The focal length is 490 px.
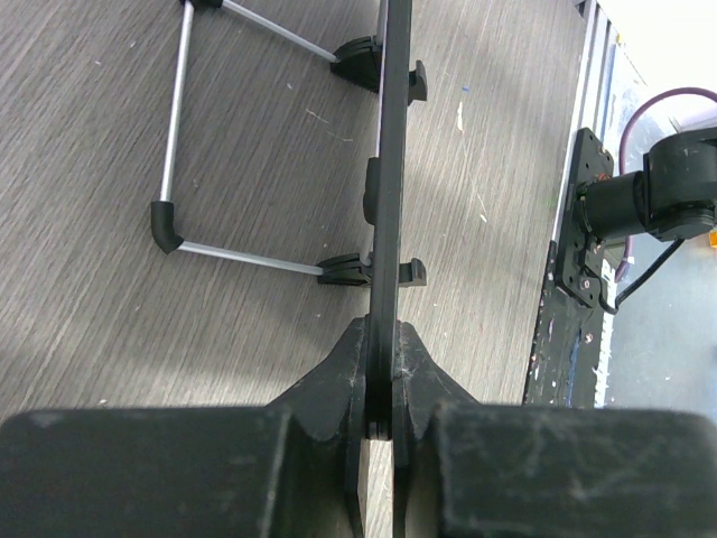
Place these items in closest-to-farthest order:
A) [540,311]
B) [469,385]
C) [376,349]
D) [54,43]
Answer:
[376,349], [54,43], [469,385], [540,311]

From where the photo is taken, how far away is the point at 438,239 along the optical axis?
373 millimetres

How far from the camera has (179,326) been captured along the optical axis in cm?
25.0

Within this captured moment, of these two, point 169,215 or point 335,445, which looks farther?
point 169,215

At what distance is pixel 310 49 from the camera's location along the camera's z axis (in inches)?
12.63

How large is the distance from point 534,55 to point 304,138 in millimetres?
325

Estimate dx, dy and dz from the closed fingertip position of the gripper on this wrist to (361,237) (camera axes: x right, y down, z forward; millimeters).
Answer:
(-4, -40, 178)

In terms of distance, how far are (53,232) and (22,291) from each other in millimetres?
29

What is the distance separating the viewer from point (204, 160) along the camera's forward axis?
269 millimetres

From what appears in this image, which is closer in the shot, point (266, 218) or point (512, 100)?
point (266, 218)

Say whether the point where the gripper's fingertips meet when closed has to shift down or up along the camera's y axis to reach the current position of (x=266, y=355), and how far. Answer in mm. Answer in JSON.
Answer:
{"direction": "down", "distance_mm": 30}

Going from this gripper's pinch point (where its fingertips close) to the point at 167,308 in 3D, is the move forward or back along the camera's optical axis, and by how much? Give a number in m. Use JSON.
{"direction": "forward", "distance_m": 0.098}

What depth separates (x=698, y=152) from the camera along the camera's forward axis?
39.5 cm

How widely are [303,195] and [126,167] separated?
100 millimetres

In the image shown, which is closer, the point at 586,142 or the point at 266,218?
the point at 266,218

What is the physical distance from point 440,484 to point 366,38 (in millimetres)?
338

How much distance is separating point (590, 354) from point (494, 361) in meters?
0.151

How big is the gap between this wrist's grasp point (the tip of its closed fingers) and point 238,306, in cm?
14.0

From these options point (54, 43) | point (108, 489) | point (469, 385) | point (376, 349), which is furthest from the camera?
point (469, 385)

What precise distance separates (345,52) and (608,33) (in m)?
0.483

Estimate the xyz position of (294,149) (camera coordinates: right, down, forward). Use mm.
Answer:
(-40, -74, 304)

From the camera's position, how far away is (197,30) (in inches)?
10.91

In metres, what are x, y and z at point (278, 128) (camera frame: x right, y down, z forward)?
(-0.049, -0.086, 0.300)

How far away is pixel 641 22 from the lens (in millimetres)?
616

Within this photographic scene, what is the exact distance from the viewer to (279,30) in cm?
30.7

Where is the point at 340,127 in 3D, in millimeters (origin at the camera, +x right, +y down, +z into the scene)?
(-12, -96, 329)

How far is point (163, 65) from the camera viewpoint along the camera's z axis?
0.861 ft
